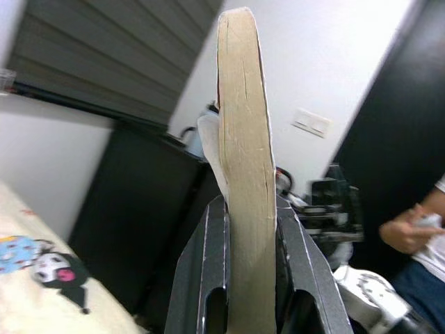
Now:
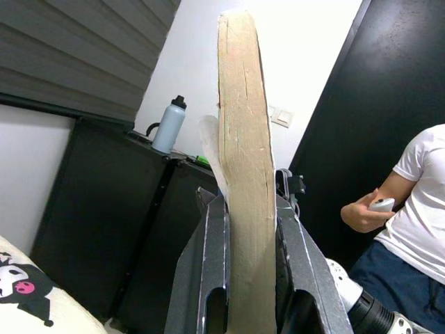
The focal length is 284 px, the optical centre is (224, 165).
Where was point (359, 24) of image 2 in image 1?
[406, 34]
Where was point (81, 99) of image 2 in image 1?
[122, 100]
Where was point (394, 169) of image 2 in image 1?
[437, 185]
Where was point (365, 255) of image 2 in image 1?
[404, 276]
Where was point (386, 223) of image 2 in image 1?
[426, 243]
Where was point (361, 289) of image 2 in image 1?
[408, 306]
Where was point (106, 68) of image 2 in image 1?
[148, 72]
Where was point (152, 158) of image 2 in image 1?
[186, 160]
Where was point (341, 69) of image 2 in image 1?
[382, 80]
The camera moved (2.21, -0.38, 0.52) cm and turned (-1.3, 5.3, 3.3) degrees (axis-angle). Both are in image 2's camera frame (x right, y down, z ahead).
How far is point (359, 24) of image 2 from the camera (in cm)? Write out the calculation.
Same point in image 1: (406, 34)
Lens distortion: small
With the camera's turn undone = (406, 34) rotated by (1.3, -5.3, -3.3) degrees = (365, 24)
Shift in x = 365 - 359 = 6 px, too small to triangulate
Estimated depth: about 117.8 cm
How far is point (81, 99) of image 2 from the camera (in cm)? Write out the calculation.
Same point in image 1: (122, 100)
Lens distortion: small
With the camera's turn undone = (122, 100) rotated by (1.3, -5.3, -3.3) degrees = (87, 98)
Shift in x = 87 - 81 = 6 px, too small to triangulate
Estimated depth: about 108.0 cm
